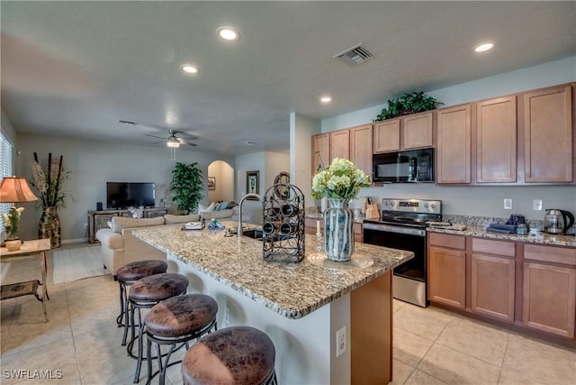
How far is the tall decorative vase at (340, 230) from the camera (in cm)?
146.6
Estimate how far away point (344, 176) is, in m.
1.47
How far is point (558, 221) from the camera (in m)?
2.44
